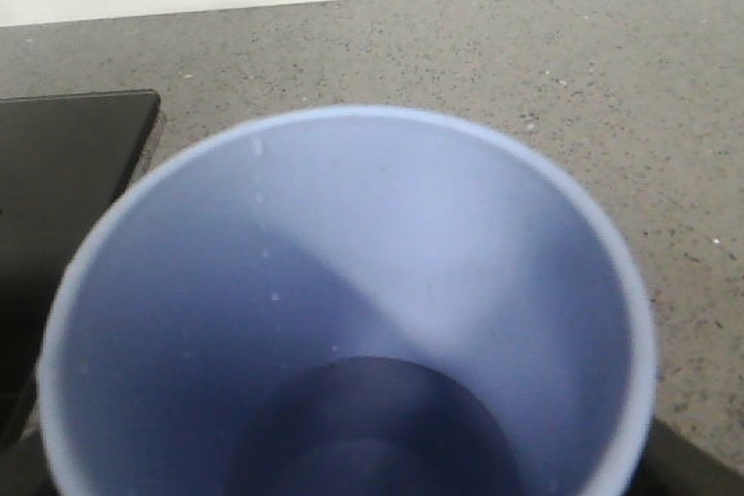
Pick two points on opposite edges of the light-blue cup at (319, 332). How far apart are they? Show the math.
Physical span ≈ 6.8 cm
Edge pixels: (45, 332), (653, 332)
Apparent span = 653 - 45 = 608 px
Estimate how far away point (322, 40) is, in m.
0.377
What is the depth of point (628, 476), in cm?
6.4
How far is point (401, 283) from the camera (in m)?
0.115
